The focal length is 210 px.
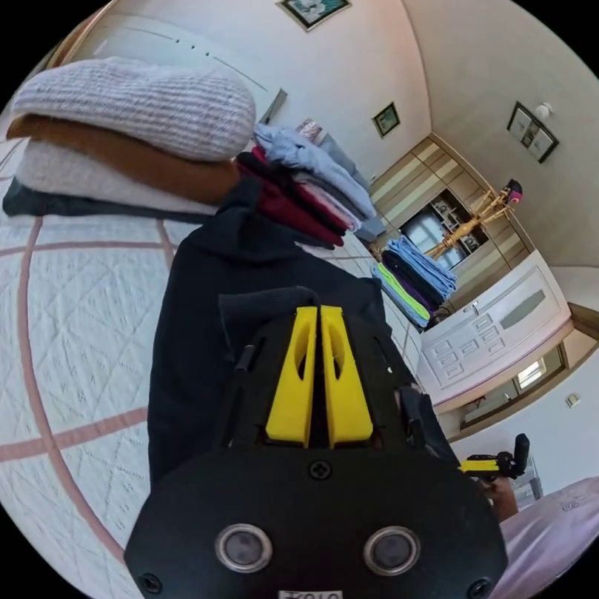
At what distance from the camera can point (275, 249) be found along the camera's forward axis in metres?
0.483

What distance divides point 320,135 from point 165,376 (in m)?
3.293

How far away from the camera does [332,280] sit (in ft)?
1.957

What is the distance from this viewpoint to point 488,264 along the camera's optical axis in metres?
3.170

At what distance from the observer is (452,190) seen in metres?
3.384

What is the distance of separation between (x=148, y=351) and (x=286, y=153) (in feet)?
1.489

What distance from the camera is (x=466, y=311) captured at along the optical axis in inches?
90.61

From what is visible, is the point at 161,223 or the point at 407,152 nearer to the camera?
the point at 161,223

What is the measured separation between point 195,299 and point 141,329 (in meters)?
0.090

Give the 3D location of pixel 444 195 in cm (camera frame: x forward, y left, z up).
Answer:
(353.6, -311.7, 233.5)

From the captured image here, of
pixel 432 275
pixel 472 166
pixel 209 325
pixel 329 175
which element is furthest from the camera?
pixel 472 166

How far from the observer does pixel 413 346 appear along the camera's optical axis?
36.39 inches

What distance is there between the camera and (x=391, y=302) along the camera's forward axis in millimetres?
1105

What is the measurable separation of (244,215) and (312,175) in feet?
0.676

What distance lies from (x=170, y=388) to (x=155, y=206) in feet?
1.018

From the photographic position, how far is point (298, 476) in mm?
43

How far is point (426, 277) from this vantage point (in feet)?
3.406

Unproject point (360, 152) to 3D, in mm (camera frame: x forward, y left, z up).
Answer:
(3139, -1054, 2668)

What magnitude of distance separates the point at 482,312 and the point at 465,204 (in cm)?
267.6

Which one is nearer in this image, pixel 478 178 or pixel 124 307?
pixel 124 307

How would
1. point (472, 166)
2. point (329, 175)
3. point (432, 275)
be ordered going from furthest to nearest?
point (472, 166)
point (432, 275)
point (329, 175)

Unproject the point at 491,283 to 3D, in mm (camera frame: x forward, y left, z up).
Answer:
(3162, -3949, 401)

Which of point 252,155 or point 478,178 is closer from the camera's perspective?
point 252,155
